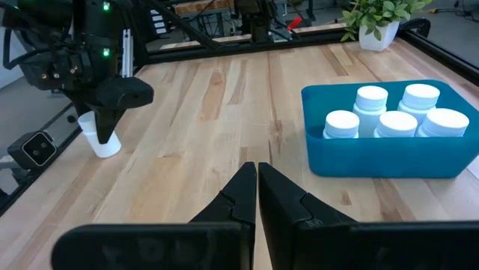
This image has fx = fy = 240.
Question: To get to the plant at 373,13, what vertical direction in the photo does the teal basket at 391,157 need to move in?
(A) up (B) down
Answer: (A)

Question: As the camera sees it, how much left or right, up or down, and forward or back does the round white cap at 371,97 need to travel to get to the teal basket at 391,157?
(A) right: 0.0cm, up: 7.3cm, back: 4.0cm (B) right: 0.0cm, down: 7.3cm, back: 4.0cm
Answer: (B)

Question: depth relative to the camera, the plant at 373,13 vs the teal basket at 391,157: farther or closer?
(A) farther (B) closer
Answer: (A)

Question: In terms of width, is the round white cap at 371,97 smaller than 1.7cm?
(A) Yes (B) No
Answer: (B)

